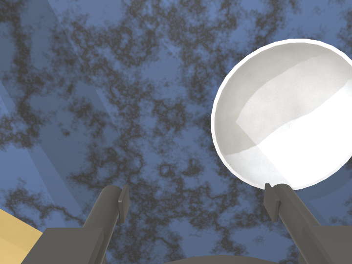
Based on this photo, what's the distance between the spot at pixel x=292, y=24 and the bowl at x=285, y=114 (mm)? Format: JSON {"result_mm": 87}
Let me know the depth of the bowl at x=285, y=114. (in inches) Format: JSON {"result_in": 11.2}
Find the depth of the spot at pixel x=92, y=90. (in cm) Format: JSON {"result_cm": 28.3}
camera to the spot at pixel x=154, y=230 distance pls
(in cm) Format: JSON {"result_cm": 33.0}
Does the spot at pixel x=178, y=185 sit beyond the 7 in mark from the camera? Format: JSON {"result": true}
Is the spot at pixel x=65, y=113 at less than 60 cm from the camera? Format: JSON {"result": true}
